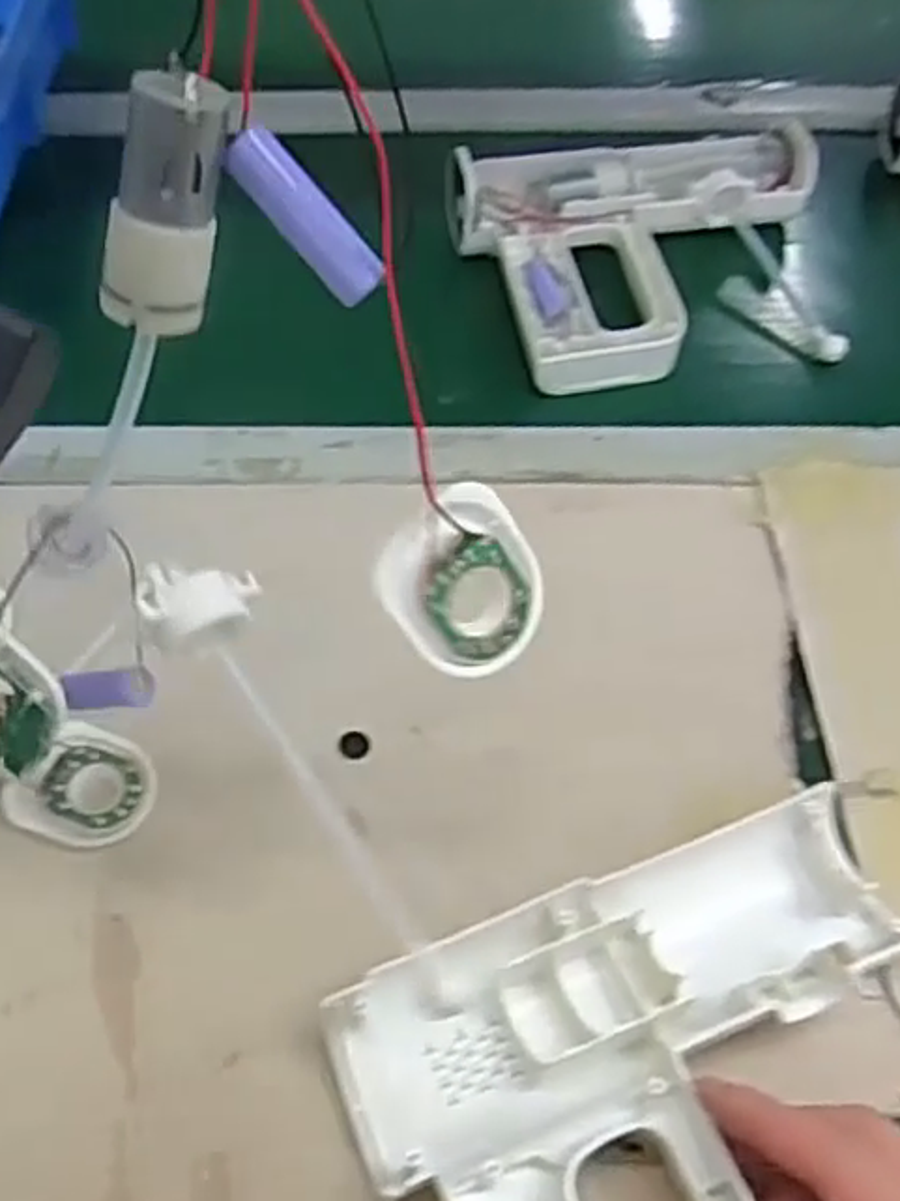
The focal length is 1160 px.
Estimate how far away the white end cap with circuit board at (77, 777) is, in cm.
45.8
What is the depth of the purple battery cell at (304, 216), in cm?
29.5
